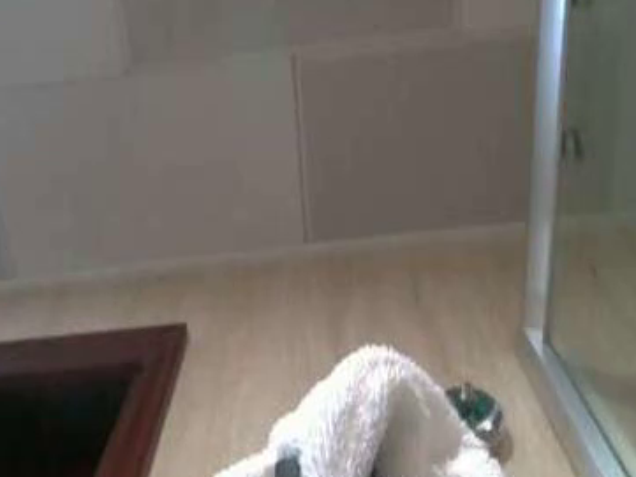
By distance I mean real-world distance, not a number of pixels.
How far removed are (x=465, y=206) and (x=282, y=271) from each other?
0.373 m

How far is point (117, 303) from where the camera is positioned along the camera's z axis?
1089 millimetres

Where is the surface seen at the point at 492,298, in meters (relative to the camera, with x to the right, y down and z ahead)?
(0.290, 0.075, 0.970)

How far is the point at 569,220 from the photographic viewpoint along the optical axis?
0.745m

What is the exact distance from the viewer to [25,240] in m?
1.143

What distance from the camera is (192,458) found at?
2.384 feet

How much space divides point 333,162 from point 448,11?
288 mm

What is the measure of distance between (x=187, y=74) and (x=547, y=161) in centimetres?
64.2

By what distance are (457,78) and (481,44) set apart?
0.060 metres

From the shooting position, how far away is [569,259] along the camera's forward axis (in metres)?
0.751

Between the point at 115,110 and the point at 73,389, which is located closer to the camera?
the point at 73,389

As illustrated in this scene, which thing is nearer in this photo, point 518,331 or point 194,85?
point 518,331

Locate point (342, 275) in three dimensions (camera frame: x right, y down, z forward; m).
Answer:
(0.045, 0.052, 1.088)

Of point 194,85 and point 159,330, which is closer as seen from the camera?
point 159,330

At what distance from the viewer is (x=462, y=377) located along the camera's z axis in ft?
2.647

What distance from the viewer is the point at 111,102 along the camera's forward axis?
3.531ft

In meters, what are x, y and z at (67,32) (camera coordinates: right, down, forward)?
(-0.453, -0.279, 1.040)

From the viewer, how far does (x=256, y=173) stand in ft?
3.691

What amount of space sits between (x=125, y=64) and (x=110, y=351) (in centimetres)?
40.3

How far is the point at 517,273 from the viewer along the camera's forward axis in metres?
1.025

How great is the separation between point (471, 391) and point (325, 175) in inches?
20.20
